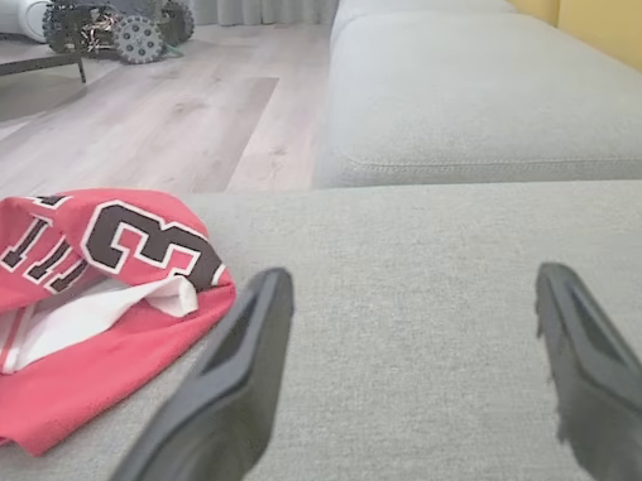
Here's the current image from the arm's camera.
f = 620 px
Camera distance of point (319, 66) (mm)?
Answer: 2723 mm
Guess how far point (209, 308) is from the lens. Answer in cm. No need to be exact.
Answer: 37 cm
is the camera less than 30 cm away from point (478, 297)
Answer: No
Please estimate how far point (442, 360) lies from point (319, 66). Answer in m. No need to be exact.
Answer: 2.54 m
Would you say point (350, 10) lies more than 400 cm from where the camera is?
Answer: No
